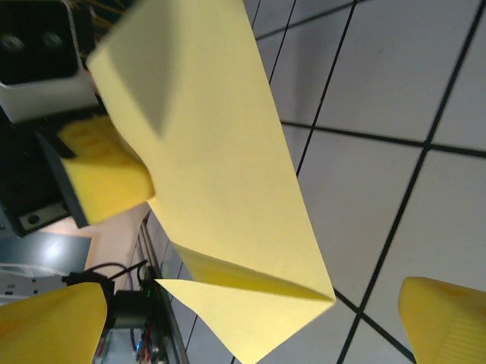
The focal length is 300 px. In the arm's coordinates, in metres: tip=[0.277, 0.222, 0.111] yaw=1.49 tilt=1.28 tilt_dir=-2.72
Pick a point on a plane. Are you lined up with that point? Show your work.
Plane: at (220, 167)
Spot straight below the gripper: (280, 298)
Offset right in the image ≈ 0.011 m, ignoring height (the point only appears left of the landing spot because of the viewpoint)
Offset up in the image ≈ 0.036 m
Image right, in the arm's axes = (cos(yaw), sin(yaw)) = (cos(1.49), sin(1.49)) = (0.081, 0.997)
Image up, in the arm's axes = (-sin(yaw), cos(yaw)) = (-0.997, 0.081)
Move = offset right × image right + offset up × image up = 0.011 × (0.081, 0.997) + 0.036 × (-0.997, 0.081) = (-0.035, 0.014) m
Target = tip + move = (0.277, 0.222) + (-0.035, 0.014) = (0.242, 0.236) m
Distance to move = √((-0.035)² + 0.014²) = 0.038 m
Lined up (within 0.02 m)? 0.038 ≥ 0.02, so no
